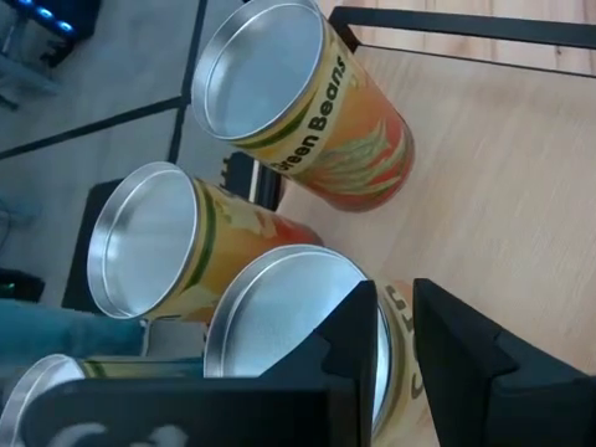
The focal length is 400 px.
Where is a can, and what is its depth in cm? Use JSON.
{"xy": [291, 101], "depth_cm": 14.8}
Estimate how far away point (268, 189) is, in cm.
46.7
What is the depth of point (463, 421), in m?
0.07
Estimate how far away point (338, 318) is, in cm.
8.0
